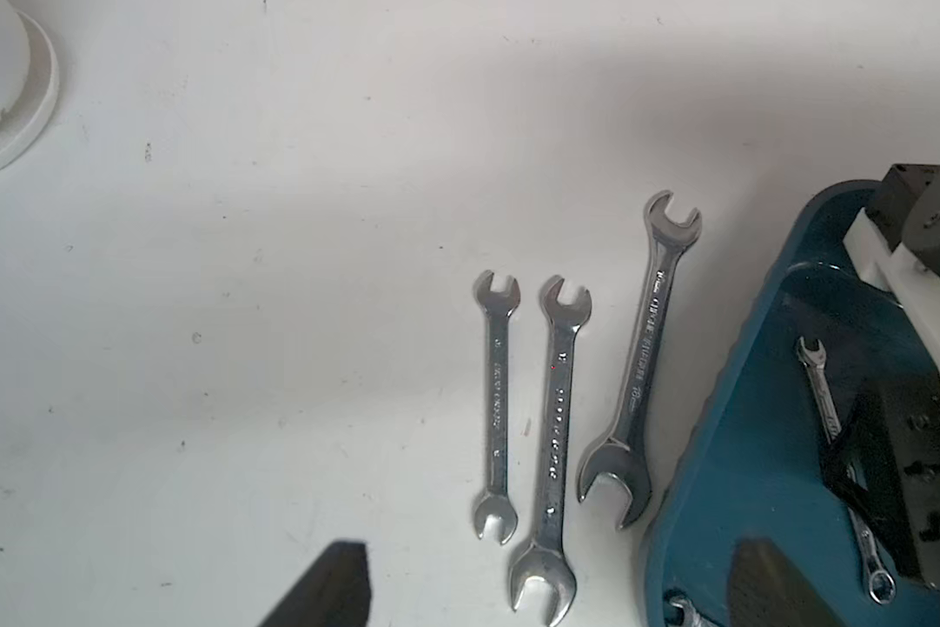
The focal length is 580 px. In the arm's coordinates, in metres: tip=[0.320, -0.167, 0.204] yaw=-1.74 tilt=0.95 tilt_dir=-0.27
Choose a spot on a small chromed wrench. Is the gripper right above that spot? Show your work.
Small chromed wrench: pixel (541, 562)
Going straight down, the gripper lands at: (498, 557)
Gap right in the image ≈ 0.020 m
Gap up in the image ≈ -0.002 m
Image right, in the arm's axes = (cos(yaw), sin(yaw)) = (cos(-1.74), sin(-1.74)) = (-0.168, -0.986)
Image up, in the arm's axes = (-sin(yaw), cos(yaw)) = (0.986, -0.168)
Move = gap right · image right + gap up · image up = 0.020 · (-0.168, -0.986) + (-0.002) · (0.986, -0.168) = (-0.005, -0.019) m
New position = tip + move = (0.320, -0.167) + (-0.005, -0.019) = (0.315, -0.186) m
Length of the move = √((-0.005)² + (-0.019)²) = 0.01965 m
Lined up (within 0.02 m)? 0.01965 < 0.02, so yes
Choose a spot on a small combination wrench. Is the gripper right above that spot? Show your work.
Small combination wrench: pixel (877, 580)
Going straight down, the gripper lands at: (498, 557)
Gap right in the image ≈ 0.180 m
Gap up in the image ≈ -0.011 m
Image right, in the arm's axes = (cos(yaw), sin(yaw)) = (cos(-1.74), sin(-1.74)) = (-0.168, -0.986)
Image up, in the arm's axes = (-sin(yaw), cos(yaw)) = (0.986, -0.168)
Move = gap right · image right + gap up · image up = 0.180 · (-0.168, -0.986) + (-0.011) · (0.986, -0.168) = (-0.041, -0.176) m
New position = tip + move = (0.320, -0.167) + (-0.041, -0.176) = (0.279, -0.343) m
Length of the move = √((-0.041)² + (-0.176)²) = 0.181 m
Lined up (within 0.02 m)? 0.181 ≥ 0.02, so no
